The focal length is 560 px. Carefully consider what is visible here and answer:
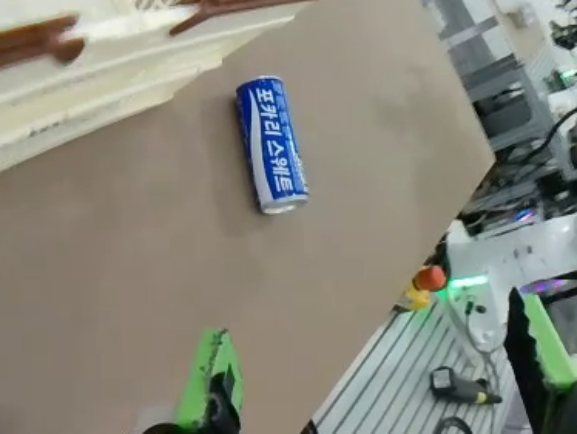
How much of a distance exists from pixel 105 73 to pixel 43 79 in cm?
7.0

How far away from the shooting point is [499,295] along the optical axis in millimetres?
1039

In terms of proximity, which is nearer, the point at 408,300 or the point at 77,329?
the point at 77,329

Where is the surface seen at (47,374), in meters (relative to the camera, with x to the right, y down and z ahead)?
(-0.172, 0.112, 0.362)

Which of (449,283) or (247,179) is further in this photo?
(449,283)

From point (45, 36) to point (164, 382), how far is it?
30.6 cm

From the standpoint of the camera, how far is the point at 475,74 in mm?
2840

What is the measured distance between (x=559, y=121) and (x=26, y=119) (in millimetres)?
2543

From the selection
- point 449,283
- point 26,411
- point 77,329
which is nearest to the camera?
point 26,411

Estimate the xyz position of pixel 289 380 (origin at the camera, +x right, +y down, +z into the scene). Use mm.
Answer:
(-1, 160, 531)

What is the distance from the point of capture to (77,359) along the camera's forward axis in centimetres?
38.2

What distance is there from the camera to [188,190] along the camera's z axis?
509mm

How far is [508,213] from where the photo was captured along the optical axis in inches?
110.89

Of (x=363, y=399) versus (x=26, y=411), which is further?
(x=363, y=399)

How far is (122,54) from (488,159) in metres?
0.98

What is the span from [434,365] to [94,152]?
0.75 m

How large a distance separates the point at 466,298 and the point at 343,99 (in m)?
0.52

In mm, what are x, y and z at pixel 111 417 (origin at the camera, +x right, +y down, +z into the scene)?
(-134, 149, 386)

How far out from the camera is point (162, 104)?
1.679ft

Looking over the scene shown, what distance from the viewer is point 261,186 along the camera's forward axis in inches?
21.44

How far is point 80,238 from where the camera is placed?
0.41 m

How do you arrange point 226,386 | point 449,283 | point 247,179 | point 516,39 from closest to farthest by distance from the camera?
point 226,386
point 247,179
point 449,283
point 516,39

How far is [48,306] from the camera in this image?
37.7 cm
